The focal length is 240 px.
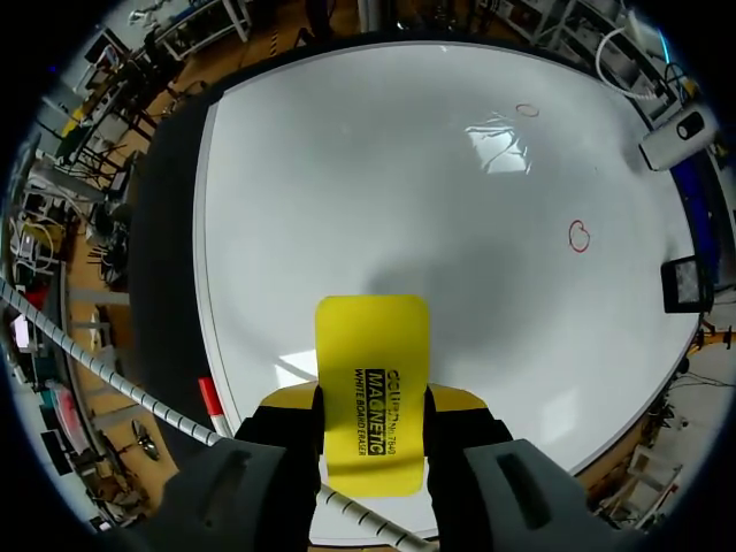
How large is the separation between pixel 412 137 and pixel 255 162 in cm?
14.6

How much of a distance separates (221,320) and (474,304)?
0.672 ft

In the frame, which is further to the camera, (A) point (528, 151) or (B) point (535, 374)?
(A) point (528, 151)

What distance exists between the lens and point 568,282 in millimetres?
164

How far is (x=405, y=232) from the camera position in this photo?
175 millimetres

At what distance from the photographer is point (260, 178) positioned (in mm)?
188

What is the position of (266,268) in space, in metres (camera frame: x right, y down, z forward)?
(-0.085, -0.010, 0.178)

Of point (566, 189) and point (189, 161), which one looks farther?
point (189, 161)

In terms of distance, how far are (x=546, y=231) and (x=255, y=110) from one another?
324 millimetres

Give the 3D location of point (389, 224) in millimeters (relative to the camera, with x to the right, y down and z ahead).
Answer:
(11, -42, 177)

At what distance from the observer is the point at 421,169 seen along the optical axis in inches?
7.11

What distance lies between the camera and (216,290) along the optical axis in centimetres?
17.9

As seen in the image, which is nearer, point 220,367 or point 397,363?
point 397,363

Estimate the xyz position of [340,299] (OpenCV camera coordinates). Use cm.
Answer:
(-1.3, 0.7, 9.7)

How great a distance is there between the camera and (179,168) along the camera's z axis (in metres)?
0.200

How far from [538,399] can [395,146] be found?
25.1 cm

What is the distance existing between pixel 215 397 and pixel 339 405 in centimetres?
16.1

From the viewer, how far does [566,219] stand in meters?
0.170

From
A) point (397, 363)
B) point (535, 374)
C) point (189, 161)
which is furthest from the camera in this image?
point (189, 161)

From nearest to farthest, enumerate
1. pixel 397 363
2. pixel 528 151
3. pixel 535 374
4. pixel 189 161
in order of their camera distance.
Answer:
1. pixel 397 363
2. pixel 535 374
3. pixel 528 151
4. pixel 189 161

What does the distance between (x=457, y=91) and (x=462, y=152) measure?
0.092 metres

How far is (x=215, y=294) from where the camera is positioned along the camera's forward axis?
0.179 m

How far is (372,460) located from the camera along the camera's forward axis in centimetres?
8.6
